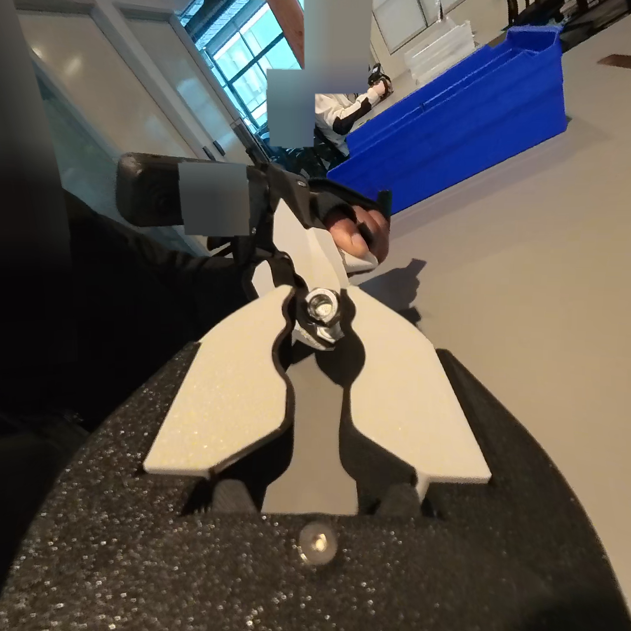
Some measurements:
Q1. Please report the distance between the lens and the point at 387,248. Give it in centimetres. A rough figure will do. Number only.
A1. 28

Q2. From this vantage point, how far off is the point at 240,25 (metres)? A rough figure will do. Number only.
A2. 4.48

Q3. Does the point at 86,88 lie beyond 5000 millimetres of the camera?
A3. Nope.

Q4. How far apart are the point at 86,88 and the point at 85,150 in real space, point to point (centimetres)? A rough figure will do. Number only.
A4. 49

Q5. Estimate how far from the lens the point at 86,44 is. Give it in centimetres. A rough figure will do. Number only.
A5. 244

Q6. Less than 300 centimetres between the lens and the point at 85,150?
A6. Yep.

